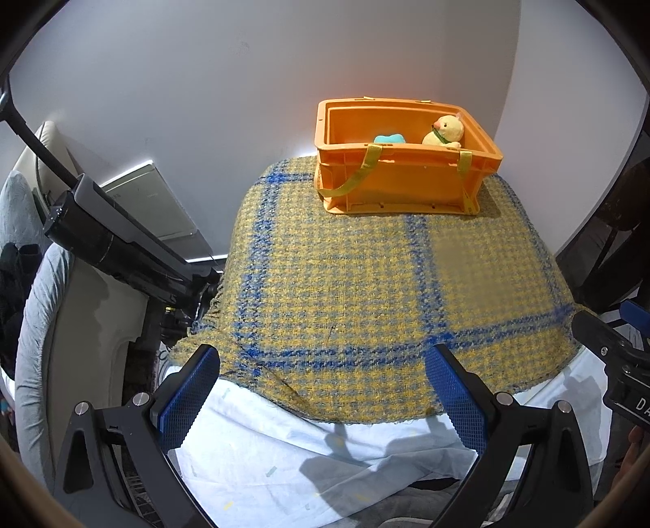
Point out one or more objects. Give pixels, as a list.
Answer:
- yellow-green straps (358, 175)
- white sheet (284, 459)

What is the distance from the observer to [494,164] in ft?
0.931

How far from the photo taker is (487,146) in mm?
299
